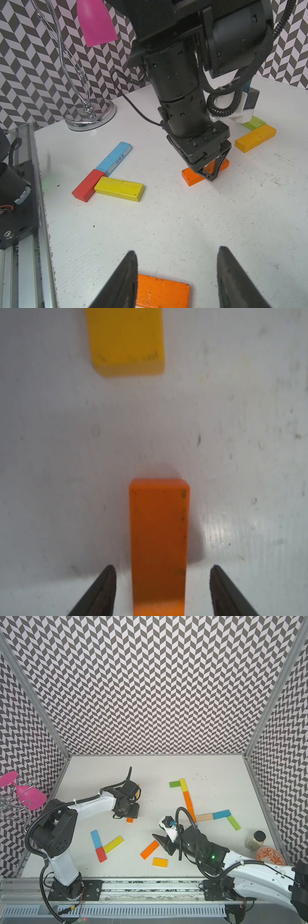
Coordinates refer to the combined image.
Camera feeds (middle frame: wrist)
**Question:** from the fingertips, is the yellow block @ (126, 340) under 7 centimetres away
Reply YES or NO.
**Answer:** NO

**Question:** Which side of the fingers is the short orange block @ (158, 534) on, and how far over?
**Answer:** The side-to-side move that centers the gripper on the short orange block @ (158, 534) is 0.2 centimetres right.

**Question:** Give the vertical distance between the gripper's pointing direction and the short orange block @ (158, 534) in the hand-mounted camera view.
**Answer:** Seen from the wrist camera, the short orange block @ (158, 534) sits off the gripper axis vertically, at 2.8 centimetres up.

